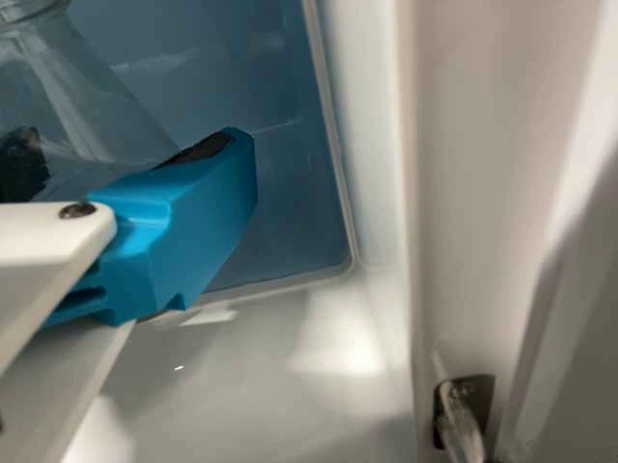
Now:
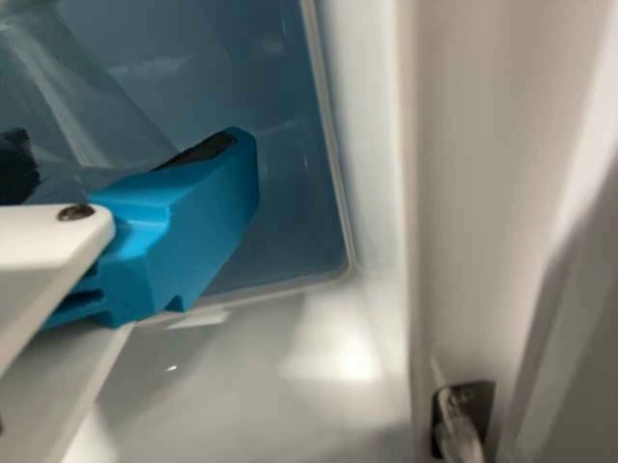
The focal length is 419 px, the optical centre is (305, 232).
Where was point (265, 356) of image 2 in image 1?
[269, 351]
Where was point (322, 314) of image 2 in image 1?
[325, 309]
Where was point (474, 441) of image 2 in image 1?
[475, 432]
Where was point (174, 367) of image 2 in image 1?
[181, 365]
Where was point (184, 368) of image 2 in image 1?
[191, 365]
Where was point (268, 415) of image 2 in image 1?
[274, 408]
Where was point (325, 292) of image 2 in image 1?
[328, 288]
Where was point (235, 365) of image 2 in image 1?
[240, 360]
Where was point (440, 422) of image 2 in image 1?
[442, 413]
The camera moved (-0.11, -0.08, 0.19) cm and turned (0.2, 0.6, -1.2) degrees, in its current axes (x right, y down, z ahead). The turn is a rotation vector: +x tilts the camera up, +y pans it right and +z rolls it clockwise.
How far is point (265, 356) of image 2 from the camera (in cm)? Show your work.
In image 1: (269, 351)
Lens distortion: small
Corrected for the turn = (269, 351) rotated by (-0.2, -0.6, 1.2) degrees = (262, 352)
Disparity in y = 352 - 356 = -4 px, too small to triangulate
Depth: about 14.6 cm
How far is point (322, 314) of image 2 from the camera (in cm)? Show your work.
In image 1: (325, 309)
Lens distortion: small
Corrected for the turn = (325, 309) rotated by (-0.2, -0.6, 1.2) degrees = (319, 311)
Disparity in x = 319 - 322 = -3 px, too small to triangulate
Depth: about 15.2 cm
